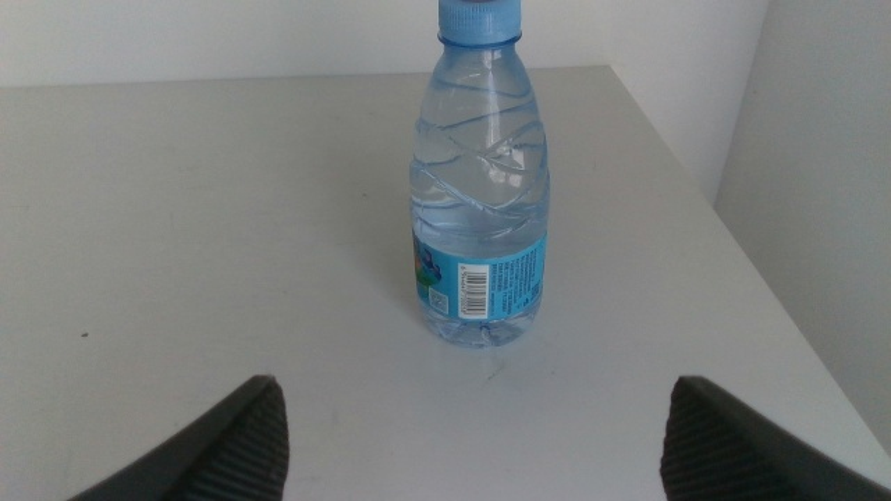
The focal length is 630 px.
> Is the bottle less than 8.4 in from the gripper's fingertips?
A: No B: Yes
B
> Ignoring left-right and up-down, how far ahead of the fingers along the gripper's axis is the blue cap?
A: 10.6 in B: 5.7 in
B
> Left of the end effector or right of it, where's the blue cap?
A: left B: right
B
